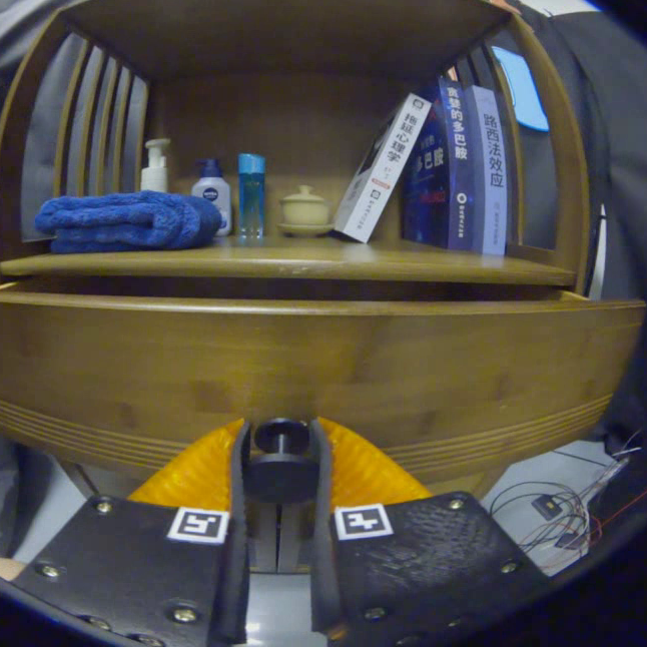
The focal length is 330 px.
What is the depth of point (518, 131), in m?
0.26
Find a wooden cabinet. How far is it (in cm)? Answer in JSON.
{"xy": [286, 55], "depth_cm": 39.2}
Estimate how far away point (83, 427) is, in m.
0.16
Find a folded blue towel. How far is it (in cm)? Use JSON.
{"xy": [127, 222], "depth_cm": 26.0}
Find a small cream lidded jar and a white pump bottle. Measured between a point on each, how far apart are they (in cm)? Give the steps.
Small cream lidded jar: pixel (304, 210), depth ≈ 42.6 cm
White pump bottle: pixel (155, 166), depth ≈ 44.1 cm
Difference across the image ≈ 24.6 cm
Depth difference = 44.1 - 42.6 = 1.5 cm
Total distance = √(difference across the image² + depth difference²) = √(24.6² + 1.5²) = 24.6 cm
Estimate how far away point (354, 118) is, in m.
0.48
